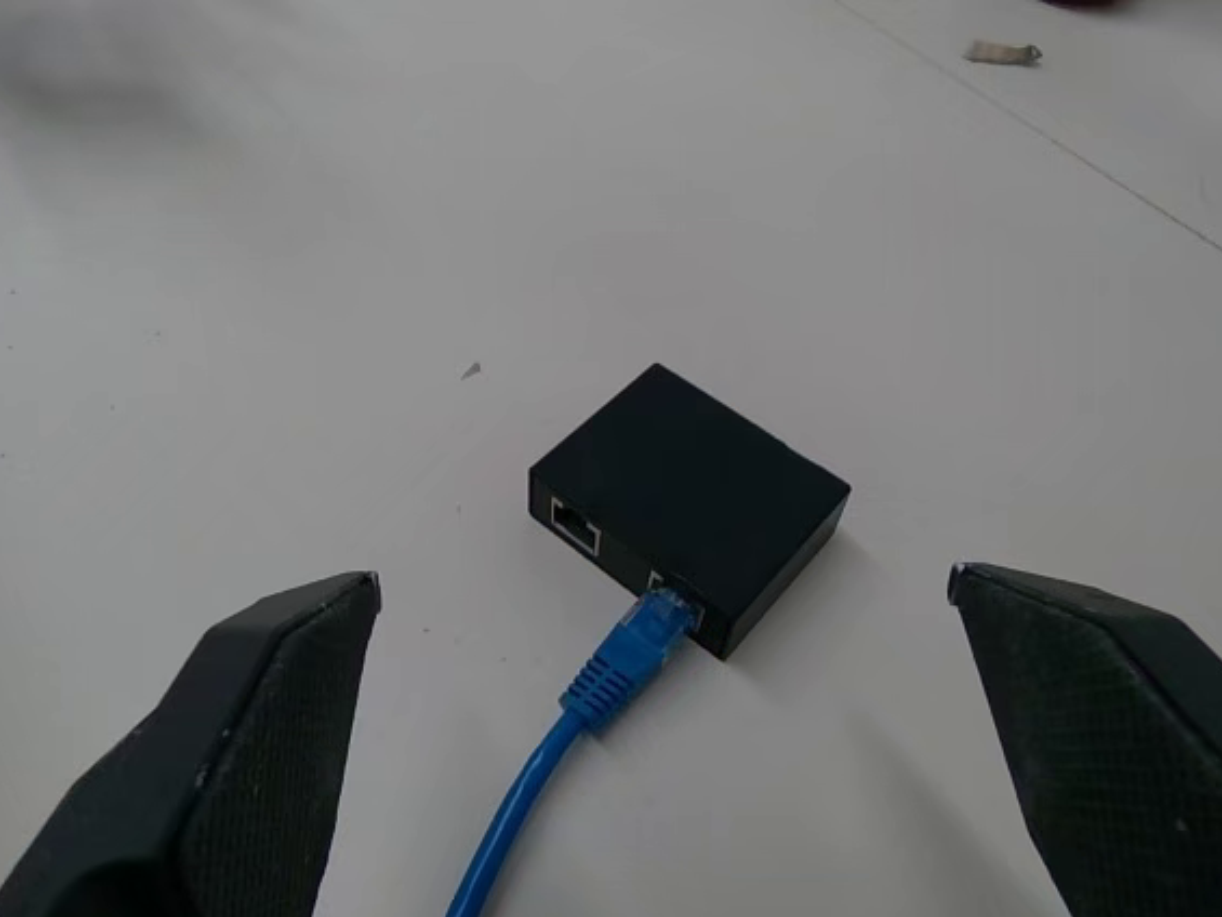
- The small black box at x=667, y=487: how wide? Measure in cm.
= 5.7
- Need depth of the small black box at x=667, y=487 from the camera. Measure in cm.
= 18.5
